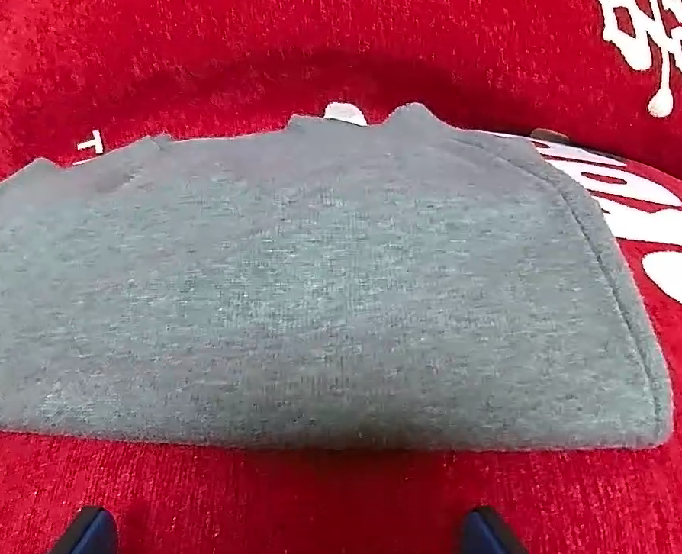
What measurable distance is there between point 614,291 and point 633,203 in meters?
0.18

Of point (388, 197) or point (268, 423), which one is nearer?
point (268, 423)

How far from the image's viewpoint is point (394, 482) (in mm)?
120

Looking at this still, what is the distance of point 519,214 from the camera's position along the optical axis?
188 mm

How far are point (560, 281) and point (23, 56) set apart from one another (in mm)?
493

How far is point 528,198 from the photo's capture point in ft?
0.64

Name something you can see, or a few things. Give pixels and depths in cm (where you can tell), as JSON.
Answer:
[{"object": "red cover", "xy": [298, 17], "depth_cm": 33.8}, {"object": "small grey garment", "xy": [237, 292]}]

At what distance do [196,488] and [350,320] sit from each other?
0.249ft

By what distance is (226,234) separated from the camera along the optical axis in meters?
0.19

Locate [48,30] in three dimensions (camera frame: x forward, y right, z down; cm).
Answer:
(34.7, -26.3, -26.0)

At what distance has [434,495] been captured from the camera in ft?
0.38

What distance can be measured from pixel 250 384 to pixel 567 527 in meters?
0.11

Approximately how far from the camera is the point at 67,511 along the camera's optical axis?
0.11m

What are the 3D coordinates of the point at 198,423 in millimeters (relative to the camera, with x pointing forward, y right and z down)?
(135, -44, 44)

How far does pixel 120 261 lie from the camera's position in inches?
7.43

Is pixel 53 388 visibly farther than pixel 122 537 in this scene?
Yes

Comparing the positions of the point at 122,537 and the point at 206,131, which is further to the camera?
the point at 206,131

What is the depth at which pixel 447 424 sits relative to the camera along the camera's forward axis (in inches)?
5.17
